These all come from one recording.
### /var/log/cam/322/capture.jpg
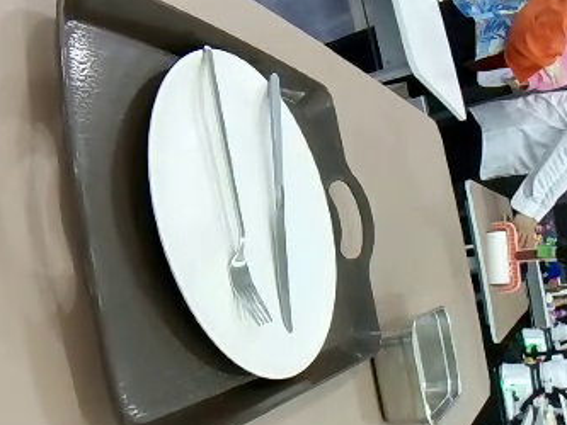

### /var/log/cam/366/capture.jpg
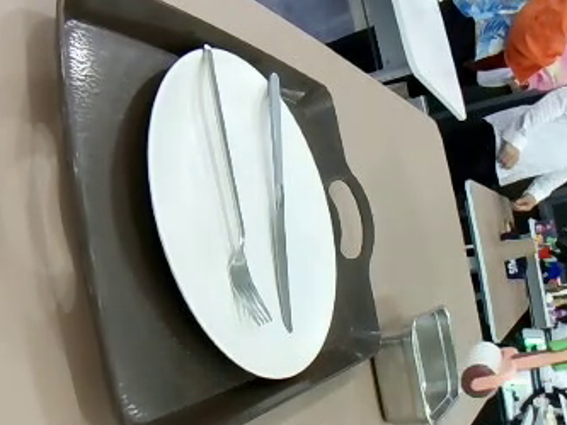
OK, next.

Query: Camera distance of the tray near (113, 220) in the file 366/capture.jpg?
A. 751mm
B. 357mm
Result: B.
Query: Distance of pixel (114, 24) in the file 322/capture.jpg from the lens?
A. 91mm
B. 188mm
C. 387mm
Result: C.
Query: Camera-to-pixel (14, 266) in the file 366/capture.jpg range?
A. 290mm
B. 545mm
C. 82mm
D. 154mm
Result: A.
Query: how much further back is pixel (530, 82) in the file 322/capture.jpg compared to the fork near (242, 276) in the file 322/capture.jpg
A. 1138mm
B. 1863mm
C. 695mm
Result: B.
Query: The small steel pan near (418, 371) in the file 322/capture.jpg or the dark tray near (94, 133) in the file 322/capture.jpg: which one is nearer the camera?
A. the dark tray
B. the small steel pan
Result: A.
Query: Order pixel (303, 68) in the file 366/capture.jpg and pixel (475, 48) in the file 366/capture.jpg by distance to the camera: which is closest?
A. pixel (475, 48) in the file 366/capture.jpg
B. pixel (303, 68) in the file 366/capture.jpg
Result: B.
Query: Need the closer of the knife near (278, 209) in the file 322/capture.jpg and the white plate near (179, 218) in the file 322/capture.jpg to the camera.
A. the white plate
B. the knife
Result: A.
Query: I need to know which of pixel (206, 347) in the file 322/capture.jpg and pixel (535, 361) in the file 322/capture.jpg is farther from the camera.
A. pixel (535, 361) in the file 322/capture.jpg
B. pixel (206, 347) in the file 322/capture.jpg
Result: A.
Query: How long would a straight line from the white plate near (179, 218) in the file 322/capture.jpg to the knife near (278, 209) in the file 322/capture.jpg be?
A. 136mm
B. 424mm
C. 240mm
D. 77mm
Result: A.
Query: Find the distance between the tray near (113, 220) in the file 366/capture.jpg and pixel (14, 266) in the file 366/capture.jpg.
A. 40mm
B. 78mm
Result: B.
